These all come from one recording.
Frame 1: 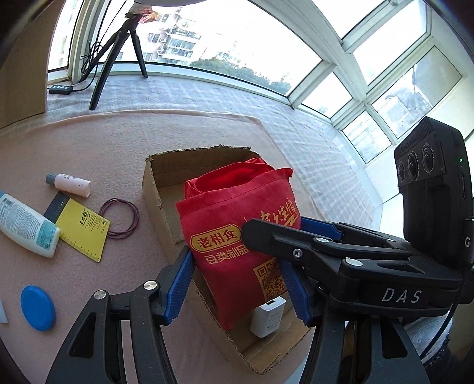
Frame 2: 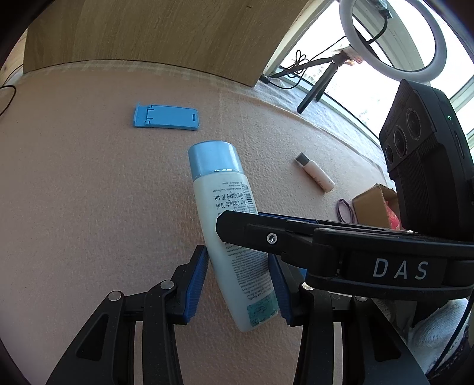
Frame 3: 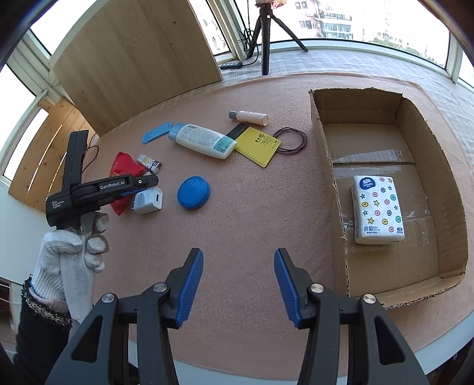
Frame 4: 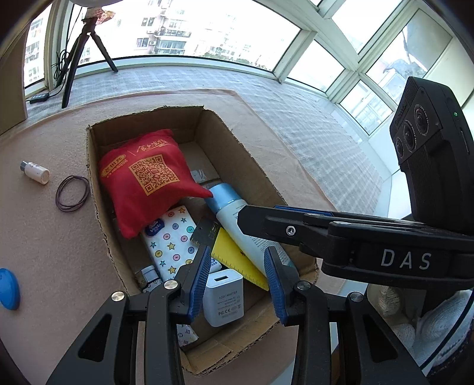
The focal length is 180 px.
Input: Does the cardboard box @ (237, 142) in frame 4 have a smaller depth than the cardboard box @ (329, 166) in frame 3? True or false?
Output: false
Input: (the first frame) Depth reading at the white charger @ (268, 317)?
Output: 6.7 in
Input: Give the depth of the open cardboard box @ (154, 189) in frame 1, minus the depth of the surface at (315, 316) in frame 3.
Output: 3.8 in
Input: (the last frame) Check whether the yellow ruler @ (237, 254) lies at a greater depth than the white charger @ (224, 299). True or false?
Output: true
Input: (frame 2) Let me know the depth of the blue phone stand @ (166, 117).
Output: 7.1 in
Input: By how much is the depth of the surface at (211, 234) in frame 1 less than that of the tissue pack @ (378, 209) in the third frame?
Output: 1.4 in
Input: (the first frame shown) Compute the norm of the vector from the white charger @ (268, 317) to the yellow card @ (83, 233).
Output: 9.0 in
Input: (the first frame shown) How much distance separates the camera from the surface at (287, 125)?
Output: 24.3 in
